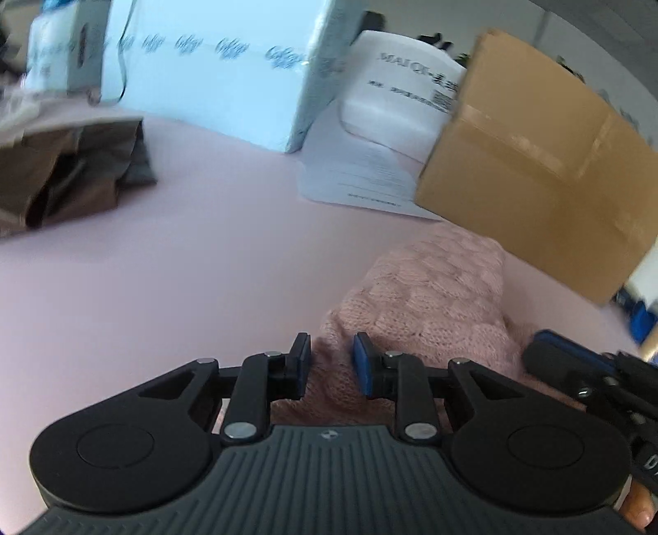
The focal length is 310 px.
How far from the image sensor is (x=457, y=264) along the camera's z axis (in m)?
0.200

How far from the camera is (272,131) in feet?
1.310

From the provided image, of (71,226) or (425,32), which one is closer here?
(71,226)

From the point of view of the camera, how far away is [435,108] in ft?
1.677

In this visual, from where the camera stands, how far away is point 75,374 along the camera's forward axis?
0.125 meters

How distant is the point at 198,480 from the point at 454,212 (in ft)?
1.376

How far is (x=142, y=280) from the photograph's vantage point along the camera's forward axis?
0.193 m

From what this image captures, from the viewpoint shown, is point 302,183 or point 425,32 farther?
point 425,32

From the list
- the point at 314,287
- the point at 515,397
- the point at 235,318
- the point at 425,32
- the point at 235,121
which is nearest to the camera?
the point at 515,397

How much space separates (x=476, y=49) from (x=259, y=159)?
32.7 cm

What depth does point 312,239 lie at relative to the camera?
0.285 meters

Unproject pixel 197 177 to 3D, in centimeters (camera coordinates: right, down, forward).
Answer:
(-15.0, -10.0, 31.6)

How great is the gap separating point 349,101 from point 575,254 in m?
0.473

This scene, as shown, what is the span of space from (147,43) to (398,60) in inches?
19.20

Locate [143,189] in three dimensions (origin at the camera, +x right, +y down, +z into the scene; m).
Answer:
(-0.194, -0.078, 0.271)

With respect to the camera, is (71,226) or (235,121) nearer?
(71,226)

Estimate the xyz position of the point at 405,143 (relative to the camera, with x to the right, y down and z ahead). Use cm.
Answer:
(14.6, -23.7, 55.1)

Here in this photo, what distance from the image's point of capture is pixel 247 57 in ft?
1.114

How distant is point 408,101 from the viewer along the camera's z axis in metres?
0.512

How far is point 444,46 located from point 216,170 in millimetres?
3453

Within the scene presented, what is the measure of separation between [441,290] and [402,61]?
567 mm

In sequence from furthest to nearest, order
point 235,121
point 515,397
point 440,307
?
point 235,121 > point 440,307 > point 515,397

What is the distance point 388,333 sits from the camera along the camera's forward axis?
0.465ft
